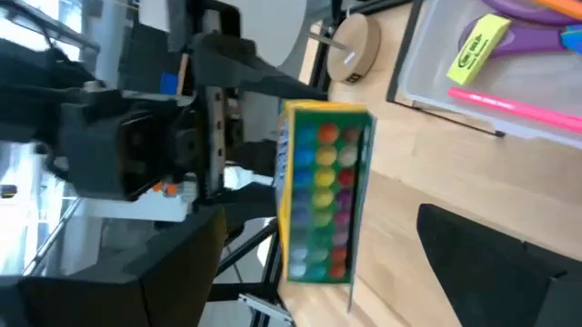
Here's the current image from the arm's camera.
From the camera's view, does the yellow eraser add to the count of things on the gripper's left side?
no

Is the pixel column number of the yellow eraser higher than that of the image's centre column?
yes

